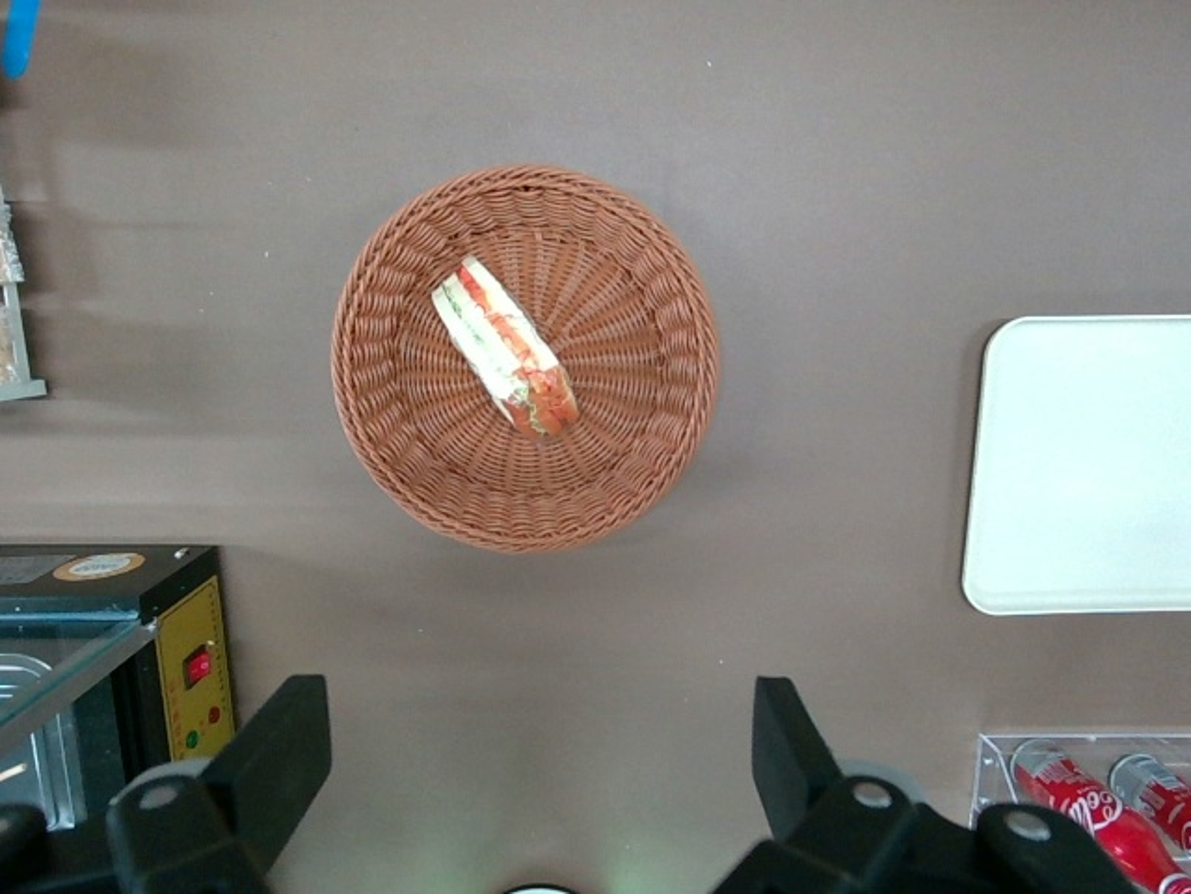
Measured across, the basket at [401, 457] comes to 0.291 m.
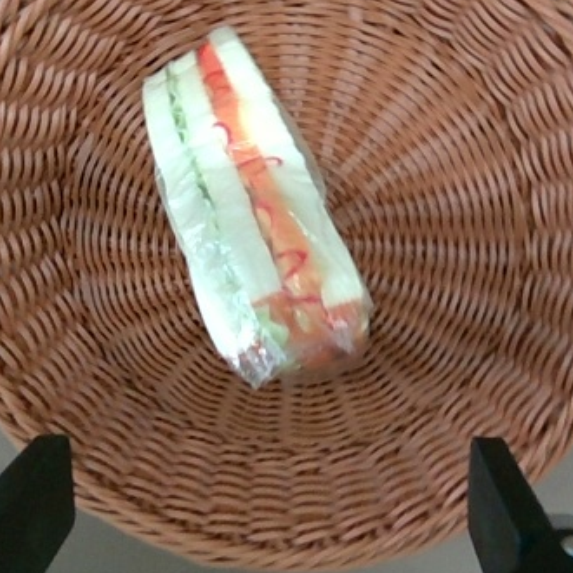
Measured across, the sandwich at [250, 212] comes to 0.052 m.
